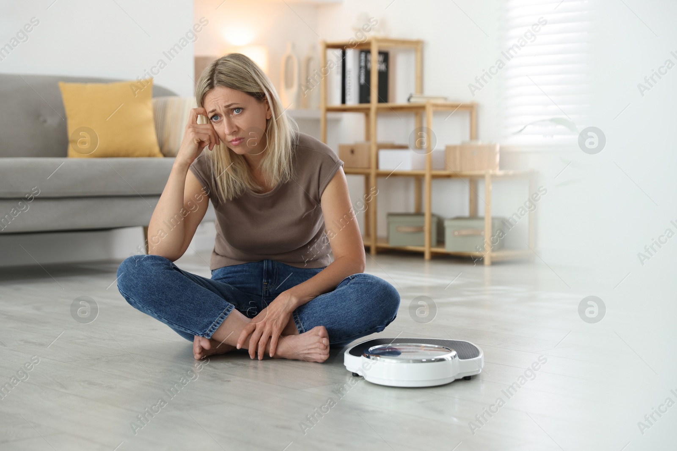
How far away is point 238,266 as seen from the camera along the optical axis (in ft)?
5.99

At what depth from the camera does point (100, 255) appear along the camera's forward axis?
152 inches

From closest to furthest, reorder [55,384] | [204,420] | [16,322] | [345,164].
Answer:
[204,420] → [55,384] → [16,322] → [345,164]

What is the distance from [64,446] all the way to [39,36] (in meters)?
2.98

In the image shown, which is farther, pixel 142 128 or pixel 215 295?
pixel 142 128

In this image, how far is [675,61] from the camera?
9.75 feet

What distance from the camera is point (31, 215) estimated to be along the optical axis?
3002 mm

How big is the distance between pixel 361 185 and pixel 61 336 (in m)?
2.84

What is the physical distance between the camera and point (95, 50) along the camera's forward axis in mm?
3830

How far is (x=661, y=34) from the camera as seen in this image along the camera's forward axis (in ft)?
9.93

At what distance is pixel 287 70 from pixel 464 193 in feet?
4.37

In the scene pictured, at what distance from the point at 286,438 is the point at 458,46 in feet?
10.6

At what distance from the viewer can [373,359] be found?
1.47 m

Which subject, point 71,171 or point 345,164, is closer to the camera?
point 71,171

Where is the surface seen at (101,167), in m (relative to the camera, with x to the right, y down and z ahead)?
(-0.95, -0.23, 3.10)

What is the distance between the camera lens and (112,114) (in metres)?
3.47

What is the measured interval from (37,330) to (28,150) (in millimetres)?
1632

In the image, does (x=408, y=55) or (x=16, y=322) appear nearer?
(x=16, y=322)

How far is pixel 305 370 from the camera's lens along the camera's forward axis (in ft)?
5.22

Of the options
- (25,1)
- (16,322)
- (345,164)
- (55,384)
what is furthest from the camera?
(345,164)

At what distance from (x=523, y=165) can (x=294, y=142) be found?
2276 mm

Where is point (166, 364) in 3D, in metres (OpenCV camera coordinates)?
(-0.37, 0.30, 1.67)

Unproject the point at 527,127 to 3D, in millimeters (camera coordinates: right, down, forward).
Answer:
(918, -478, 3768)
